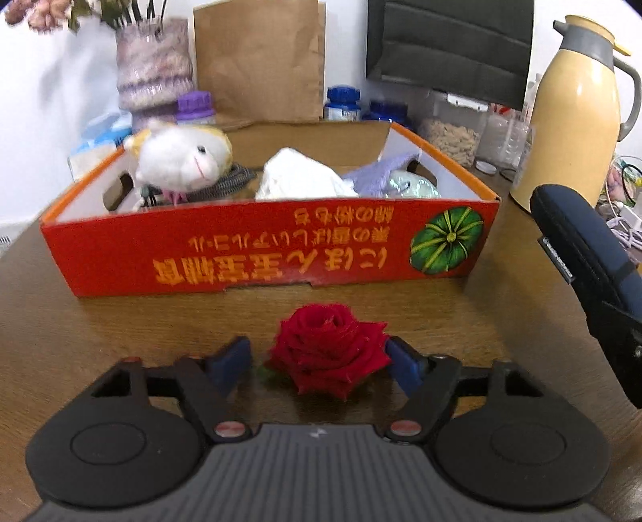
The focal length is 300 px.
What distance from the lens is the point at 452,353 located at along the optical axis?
0.170 m

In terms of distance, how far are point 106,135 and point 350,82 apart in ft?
1.437

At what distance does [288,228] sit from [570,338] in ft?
0.780

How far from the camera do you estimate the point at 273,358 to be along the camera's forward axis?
0.146 meters

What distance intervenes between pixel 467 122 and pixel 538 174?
0.522 feet

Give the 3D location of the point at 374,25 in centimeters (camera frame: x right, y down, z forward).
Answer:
(8.7, -38.4, 35.4)

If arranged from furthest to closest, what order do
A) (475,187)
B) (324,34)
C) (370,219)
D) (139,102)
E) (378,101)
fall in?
(378,101) → (324,34) → (139,102) → (475,187) → (370,219)

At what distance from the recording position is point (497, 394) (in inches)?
2.81

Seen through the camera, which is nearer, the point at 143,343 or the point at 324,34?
the point at 143,343

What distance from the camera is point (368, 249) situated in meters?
0.191

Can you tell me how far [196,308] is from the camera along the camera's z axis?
0.615 ft

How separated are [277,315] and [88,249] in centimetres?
13.6

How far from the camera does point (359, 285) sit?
0.700ft

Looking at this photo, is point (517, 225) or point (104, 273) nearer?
point (104, 273)

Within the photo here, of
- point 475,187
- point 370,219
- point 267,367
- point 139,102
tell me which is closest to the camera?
point 267,367

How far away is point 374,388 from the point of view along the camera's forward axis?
0.152 m

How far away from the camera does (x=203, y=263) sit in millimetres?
178

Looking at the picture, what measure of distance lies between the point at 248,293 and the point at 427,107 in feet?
1.354

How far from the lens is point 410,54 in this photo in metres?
0.336

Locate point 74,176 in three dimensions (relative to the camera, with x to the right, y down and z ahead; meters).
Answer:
(-0.416, -0.156, 0.365)

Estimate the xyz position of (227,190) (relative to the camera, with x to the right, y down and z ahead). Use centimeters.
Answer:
(-7.8, -6.6, 24.1)

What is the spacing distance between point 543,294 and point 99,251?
0.355 metres
